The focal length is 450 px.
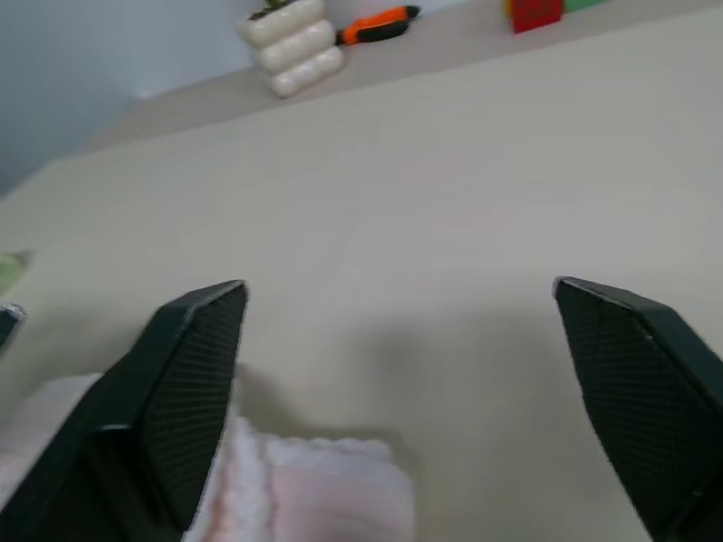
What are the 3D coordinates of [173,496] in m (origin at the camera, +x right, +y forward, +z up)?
(-0.026, 0.063, -0.032)

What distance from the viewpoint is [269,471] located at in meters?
0.15

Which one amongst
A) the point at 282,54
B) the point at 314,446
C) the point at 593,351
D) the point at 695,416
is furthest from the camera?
the point at 282,54

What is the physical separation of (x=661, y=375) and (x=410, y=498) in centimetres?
9.1

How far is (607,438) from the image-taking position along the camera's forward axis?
0.08 m

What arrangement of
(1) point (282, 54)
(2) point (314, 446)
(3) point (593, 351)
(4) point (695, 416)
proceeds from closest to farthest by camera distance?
(4) point (695, 416) → (3) point (593, 351) → (2) point (314, 446) → (1) point (282, 54)

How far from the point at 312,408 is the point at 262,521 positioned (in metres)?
0.04

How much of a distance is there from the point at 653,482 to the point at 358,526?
0.09 meters

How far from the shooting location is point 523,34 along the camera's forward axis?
0.37 m

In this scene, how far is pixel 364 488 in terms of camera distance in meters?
0.14

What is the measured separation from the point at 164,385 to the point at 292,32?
487 mm

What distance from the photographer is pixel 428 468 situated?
14.0 cm

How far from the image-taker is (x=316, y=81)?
494 millimetres

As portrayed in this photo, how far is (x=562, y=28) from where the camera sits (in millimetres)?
348

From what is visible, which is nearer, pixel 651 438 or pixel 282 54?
pixel 651 438

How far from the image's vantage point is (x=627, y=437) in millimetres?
74

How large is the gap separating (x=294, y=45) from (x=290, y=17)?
2.7cm

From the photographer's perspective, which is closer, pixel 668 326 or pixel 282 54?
pixel 668 326

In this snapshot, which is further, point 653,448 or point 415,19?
point 415,19

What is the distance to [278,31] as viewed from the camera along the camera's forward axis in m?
0.46

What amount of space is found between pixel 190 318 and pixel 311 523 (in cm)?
9.7

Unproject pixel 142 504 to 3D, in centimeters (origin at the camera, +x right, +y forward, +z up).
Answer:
(-2.9, 6.1, -3.2)

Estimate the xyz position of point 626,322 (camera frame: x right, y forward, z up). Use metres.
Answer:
(0.045, 0.074, -0.009)
